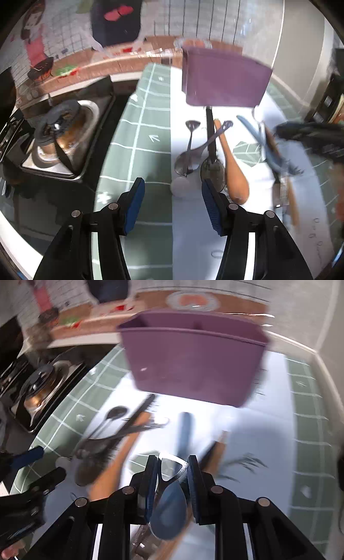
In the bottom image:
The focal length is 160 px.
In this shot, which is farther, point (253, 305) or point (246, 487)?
point (253, 305)

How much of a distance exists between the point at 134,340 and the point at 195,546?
243 mm

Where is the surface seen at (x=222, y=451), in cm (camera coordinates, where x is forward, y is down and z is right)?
(18.3, 3.8, 6.2)

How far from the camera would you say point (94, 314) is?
1.230 feet

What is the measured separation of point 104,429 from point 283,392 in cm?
29.9

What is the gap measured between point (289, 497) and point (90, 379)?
367 millimetres

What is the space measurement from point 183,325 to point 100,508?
0.243m

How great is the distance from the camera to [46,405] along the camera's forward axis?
235 millimetres

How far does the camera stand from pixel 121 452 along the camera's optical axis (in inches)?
7.45

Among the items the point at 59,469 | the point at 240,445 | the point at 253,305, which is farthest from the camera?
the point at 253,305

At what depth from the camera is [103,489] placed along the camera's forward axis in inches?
6.11

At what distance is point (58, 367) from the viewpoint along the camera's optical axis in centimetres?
31.6

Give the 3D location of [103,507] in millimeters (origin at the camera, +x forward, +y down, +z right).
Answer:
(64, 44, -34)

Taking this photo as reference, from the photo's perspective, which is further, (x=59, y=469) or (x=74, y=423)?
(x=74, y=423)

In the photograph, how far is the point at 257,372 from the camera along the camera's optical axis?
0.164m

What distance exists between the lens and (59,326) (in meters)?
0.444

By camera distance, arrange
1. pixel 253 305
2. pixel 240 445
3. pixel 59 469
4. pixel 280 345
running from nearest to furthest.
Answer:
pixel 59 469 → pixel 240 445 → pixel 253 305 → pixel 280 345

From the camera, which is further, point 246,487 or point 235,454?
point 235,454

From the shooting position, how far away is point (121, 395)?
24.7cm

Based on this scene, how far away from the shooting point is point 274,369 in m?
0.254

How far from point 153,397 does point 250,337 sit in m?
0.174

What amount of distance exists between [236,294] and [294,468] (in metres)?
0.331

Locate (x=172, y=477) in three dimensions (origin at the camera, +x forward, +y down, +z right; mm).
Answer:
(170, 65, 0)
